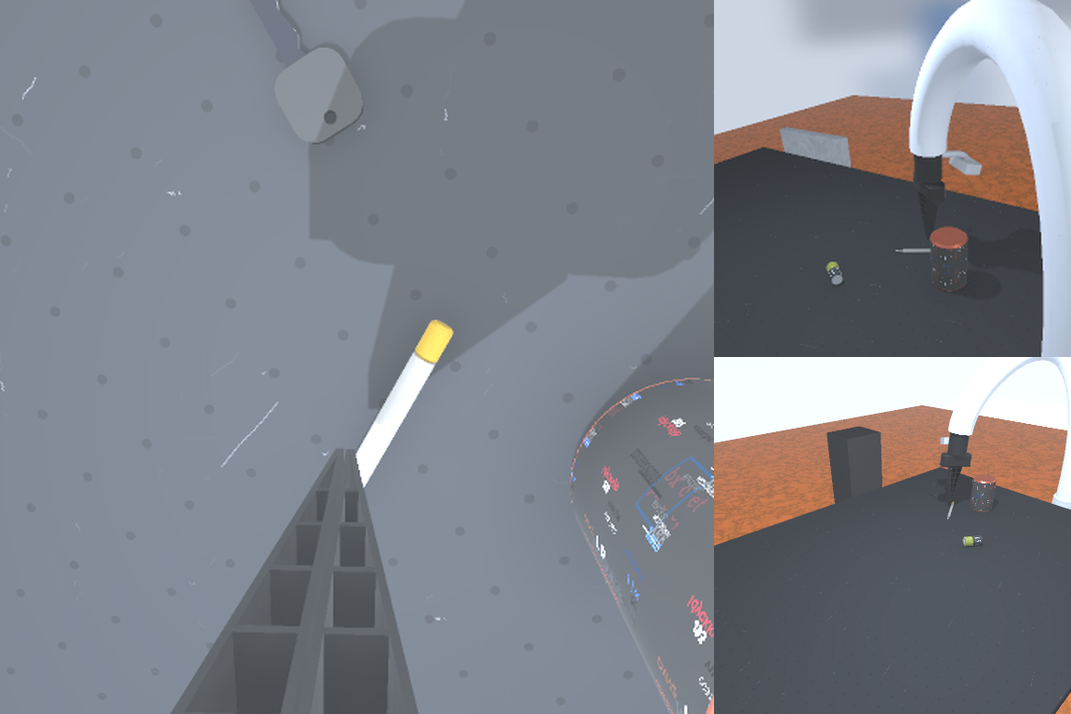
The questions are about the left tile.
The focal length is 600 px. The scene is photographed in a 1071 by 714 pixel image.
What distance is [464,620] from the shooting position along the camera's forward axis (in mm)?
228

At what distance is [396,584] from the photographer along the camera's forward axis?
0.227 metres

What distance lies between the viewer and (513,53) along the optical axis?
17.7 cm

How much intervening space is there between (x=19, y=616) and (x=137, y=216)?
0.562ft

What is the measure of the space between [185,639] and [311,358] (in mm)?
130

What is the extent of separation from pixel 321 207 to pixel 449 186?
4.1cm

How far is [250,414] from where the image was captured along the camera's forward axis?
21.5cm

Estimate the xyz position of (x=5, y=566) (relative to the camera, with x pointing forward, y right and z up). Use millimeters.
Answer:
(243, -139, -83)

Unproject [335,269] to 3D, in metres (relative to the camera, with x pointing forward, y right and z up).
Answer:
(0.199, -0.007, 0.029)

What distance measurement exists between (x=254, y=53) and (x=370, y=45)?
3.6cm

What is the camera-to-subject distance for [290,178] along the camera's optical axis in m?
0.193

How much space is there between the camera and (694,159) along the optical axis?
17.9 centimetres

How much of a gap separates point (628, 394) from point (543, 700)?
12.9 cm

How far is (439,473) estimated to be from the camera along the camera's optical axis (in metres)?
0.214

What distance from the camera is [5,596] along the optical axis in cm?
24.7

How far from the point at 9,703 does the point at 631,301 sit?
297 millimetres

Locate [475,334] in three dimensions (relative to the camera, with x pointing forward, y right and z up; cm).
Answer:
(20.0, 3.9, 0.8)

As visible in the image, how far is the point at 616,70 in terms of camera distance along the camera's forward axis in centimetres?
17.5
